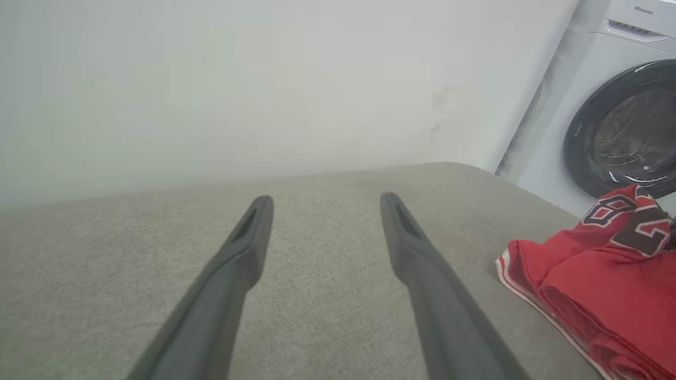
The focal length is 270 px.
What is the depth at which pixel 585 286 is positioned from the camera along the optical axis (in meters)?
0.23

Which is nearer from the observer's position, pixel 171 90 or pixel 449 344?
pixel 449 344

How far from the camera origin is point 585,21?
67.4 cm

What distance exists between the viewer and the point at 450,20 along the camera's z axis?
2.046 ft

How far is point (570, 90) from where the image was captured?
2.381 feet

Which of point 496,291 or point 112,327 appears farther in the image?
point 496,291

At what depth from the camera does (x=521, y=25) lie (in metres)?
0.73

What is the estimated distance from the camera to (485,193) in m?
0.46

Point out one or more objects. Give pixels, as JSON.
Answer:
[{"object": "washing machine", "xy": [623, 119]}]

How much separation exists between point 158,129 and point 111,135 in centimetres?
6.6

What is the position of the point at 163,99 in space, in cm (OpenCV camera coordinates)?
(-27.9, -14.6, 42.8)

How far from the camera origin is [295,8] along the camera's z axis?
18.03 inches

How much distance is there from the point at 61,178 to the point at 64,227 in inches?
9.37

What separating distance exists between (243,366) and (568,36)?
1053 mm

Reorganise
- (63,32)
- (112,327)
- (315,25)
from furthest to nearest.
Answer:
1. (315,25)
2. (63,32)
3. (112,327)

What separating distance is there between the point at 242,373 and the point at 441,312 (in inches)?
6.05

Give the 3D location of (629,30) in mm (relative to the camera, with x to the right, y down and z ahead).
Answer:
(727, -398, 613)

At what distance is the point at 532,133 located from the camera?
2.784 ft
